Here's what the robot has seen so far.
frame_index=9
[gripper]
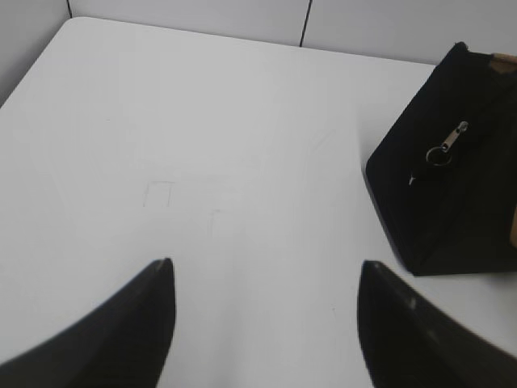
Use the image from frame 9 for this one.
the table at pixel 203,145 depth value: 50.2 centimeters.
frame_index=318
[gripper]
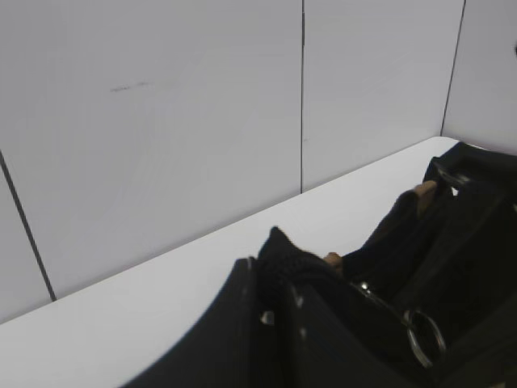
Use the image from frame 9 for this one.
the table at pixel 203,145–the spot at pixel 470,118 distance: 30.0 centimeters.
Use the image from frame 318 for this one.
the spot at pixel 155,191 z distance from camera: 55.0 centimeters.
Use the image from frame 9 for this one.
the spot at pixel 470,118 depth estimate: 32.9 centimeters.
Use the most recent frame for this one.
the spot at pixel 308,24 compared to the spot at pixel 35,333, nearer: The spot at pixel 35,333.
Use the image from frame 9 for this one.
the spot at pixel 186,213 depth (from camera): 43.3 centimeters.
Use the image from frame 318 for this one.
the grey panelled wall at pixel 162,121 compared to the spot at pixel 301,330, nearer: The spot at pixel 301,330.
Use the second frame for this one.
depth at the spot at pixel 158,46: 47.9 centimeters.
